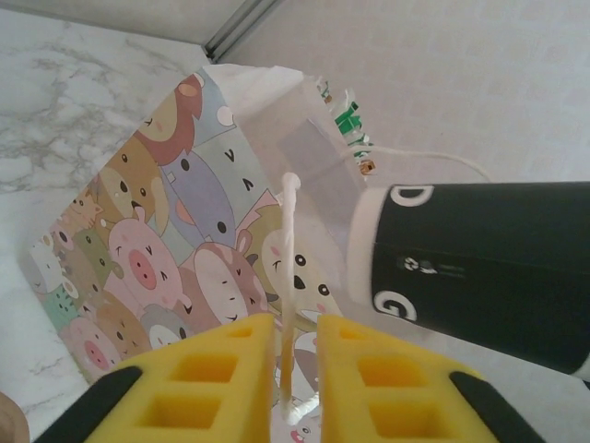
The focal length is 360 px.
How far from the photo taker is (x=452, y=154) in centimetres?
58.8

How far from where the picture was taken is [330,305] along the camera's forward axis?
163 mm

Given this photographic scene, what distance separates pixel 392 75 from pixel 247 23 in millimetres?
290

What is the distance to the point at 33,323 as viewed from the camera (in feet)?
0.98

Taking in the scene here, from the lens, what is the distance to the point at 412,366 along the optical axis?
0.07 metres

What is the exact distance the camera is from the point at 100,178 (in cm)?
21.6

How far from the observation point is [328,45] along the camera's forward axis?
633mm

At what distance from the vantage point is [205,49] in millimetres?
698

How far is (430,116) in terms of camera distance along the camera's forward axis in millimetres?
587

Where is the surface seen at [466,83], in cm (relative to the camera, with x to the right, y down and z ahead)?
(26.6, -20.9, 55.0)

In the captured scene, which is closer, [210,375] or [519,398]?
[210,375]

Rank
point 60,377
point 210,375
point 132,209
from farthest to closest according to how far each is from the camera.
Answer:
point 60,377
point 132,209
point 210,375

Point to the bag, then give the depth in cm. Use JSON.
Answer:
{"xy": [166, 249], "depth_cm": 20.4}

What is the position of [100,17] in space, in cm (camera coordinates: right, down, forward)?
(-27.2, -28.4, 50.3)

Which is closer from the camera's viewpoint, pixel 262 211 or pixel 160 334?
pixel 262 211

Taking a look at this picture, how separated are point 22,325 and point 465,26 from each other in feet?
2.14

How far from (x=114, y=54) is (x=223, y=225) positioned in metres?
0.44

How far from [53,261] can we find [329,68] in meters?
0.54
